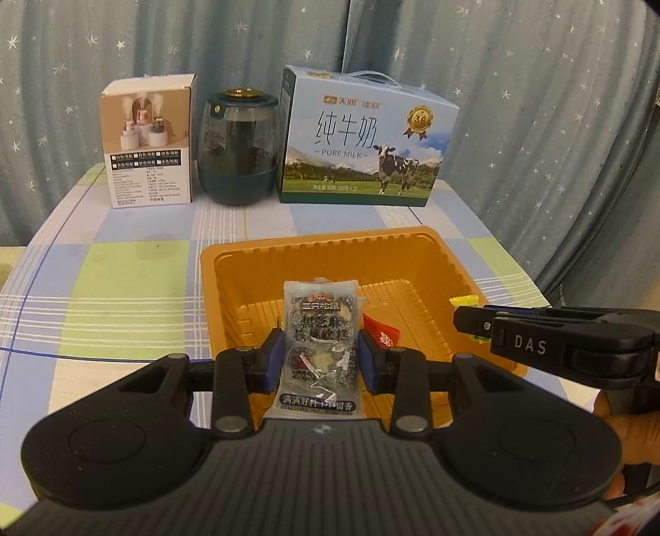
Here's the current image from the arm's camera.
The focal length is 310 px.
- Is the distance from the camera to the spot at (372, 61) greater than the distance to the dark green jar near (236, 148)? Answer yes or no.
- Yes.
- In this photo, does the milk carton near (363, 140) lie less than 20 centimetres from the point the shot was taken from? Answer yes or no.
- No.
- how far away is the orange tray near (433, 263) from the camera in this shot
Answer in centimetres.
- Around 34.9 centimetres.
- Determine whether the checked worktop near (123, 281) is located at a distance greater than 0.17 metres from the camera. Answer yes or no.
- Yes.
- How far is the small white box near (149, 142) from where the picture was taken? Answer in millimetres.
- Around 353 millimetres.
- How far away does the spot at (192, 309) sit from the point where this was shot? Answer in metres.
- Around 0.301 metres.
